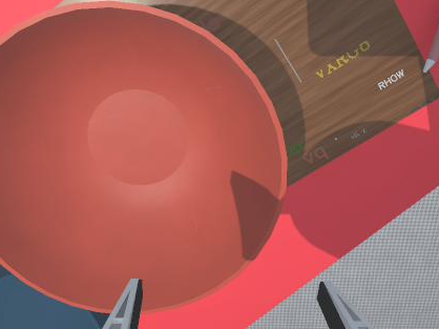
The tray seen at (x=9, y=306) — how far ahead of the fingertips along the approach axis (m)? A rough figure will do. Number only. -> 0.14
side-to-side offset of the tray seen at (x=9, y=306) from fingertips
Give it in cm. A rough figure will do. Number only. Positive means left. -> 17
